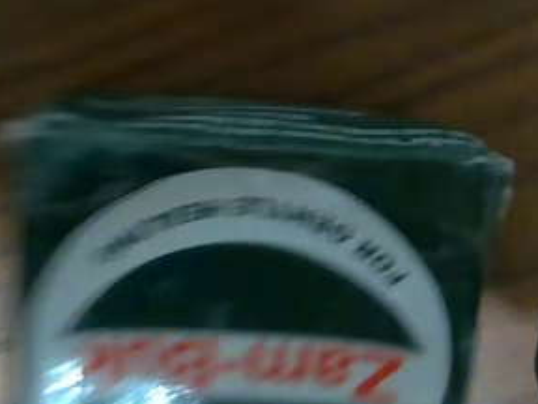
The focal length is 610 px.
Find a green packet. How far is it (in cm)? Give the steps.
Pixel: (258, 238)
Opposite edges: (19, 294), (479, 294)
Size in the image = 479 − 19 = 460 px
True size ≈ 6.5 cm
Distance = focal length × true size / size in the image = 610 × 6.5 / 460 = 8.6 cm
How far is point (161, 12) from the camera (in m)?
0.09
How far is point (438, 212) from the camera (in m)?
0.08
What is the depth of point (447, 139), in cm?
8.8
